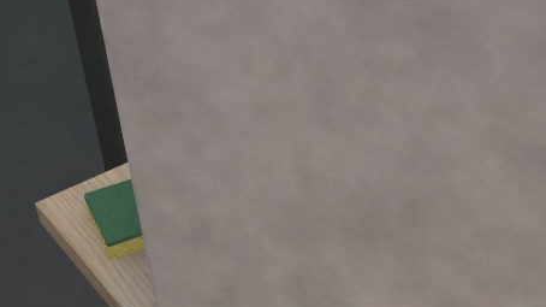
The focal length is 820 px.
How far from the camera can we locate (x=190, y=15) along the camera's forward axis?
1.664 ft

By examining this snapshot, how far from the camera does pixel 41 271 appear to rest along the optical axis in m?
2.17

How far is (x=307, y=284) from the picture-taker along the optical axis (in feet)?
1.96

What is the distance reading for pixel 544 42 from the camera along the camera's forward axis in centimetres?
40.3

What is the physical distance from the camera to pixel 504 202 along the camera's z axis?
47.0 cm

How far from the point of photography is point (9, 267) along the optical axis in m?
2.19
